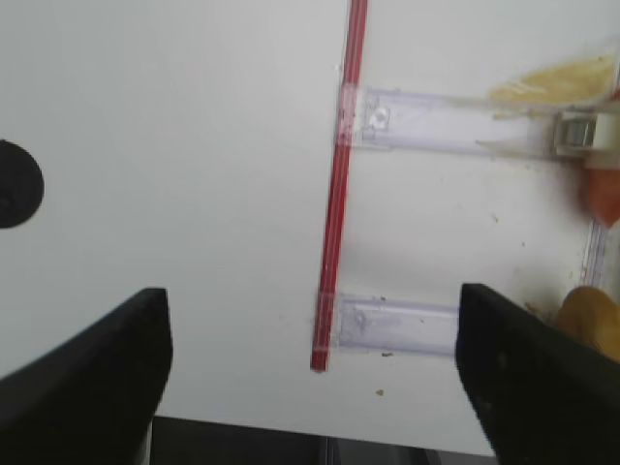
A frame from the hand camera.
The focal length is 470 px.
Query: Relative to the point at x=65, y=384, how far back does the point at x=346, y=291 sit? [centimeters] Just the number.
Result: 23.8
Query: depth of the point at x=169, y=66
[centimeters] Just the number.
Result: 29.9
Query: Along the viewing direction, how far away is the point at x=173, y=84? [centimeters] Just the number.
Result: 30.0
Query: Let me know the depth of the point at x=336, y=155. [centimeters] Just the number.
Result: 30.1
Query: Using depth, how far is the point at x=495, y=62 from the point at x=173, y=84? [centimeters] Just the number.
Result: 19.9
Query: how far is it the point at x=336, y=155 to the point at x=169, y=66
[centimeters] Just the number.
Result: 11.9
